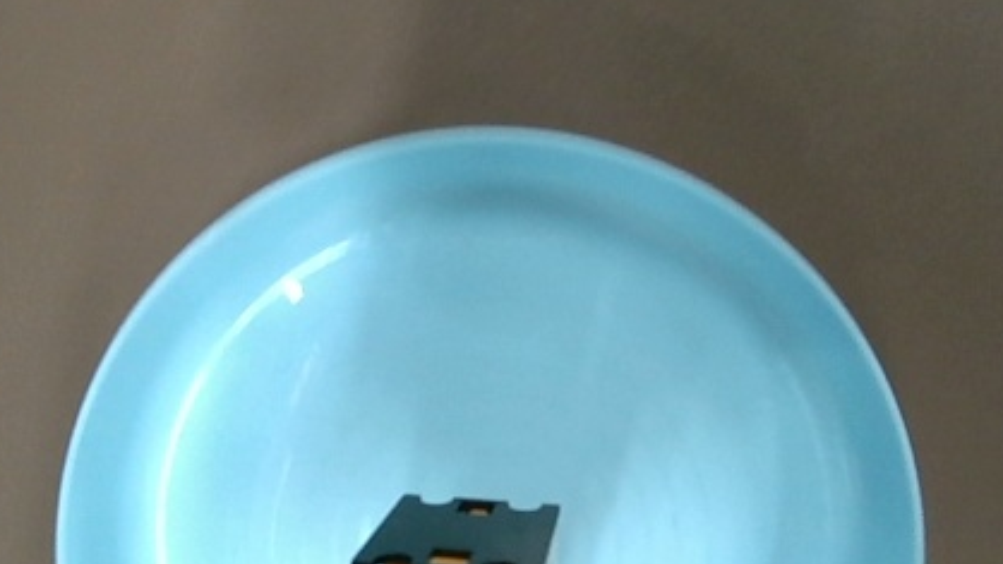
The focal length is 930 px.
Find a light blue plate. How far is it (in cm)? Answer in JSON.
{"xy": [514, 313], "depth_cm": 20.8}
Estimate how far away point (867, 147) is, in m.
0.21
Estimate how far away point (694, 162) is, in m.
0.21
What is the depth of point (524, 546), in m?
0.15
